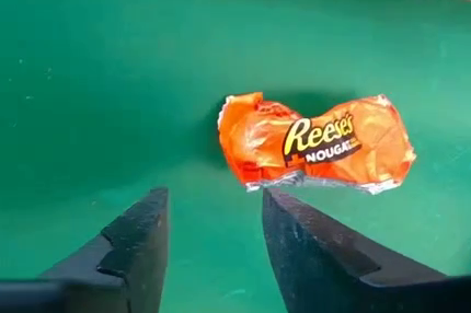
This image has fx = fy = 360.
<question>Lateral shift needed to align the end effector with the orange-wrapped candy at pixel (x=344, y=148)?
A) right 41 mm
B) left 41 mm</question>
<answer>A) right 41 mm</answer>
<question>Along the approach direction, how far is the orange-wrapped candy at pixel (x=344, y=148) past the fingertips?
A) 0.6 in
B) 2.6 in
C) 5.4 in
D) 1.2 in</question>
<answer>A) 0.6 in</answer>
